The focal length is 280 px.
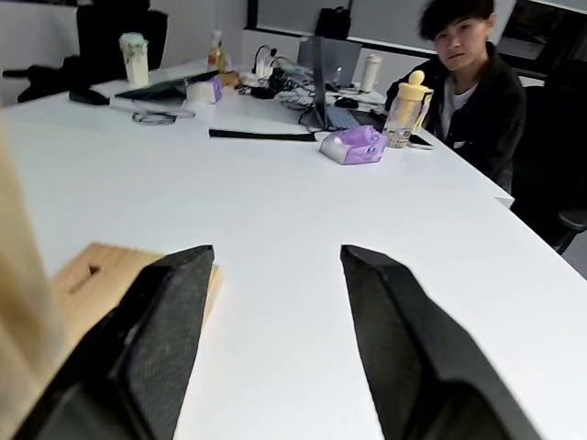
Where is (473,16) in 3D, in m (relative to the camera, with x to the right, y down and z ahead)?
(0.558, -0.653, 0.819)

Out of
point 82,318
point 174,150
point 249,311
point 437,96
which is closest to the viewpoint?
point 82,318

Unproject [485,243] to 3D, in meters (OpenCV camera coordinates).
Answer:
(0.302, 0.012, 0.423)

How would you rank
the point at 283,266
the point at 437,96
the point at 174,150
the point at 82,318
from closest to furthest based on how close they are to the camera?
the point at 82,318, the point at 283,266, the point at 174,150, the point at 437,96

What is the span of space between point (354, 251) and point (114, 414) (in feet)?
0.241

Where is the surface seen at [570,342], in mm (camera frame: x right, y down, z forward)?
(297, 112, 287)

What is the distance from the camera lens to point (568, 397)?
0.237m

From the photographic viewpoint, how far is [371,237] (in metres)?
0.396

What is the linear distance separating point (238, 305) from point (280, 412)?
0.334 ft

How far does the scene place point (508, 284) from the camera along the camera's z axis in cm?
35.0

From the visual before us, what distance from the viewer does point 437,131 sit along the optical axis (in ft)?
3.386

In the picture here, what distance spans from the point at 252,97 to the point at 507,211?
0.905 metres

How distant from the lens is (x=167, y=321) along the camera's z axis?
65 mm

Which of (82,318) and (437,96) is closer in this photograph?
(82,318)

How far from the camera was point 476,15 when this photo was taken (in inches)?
32.26

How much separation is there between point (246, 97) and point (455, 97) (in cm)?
74.5

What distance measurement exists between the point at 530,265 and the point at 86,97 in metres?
0.992

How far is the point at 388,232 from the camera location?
0.413 meters

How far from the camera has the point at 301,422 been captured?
0.199m

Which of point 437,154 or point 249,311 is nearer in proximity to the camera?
point 249,311

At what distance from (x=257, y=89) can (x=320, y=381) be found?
3.673 feet

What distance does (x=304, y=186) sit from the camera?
1.649 feet

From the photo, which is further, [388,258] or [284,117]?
[284,117]
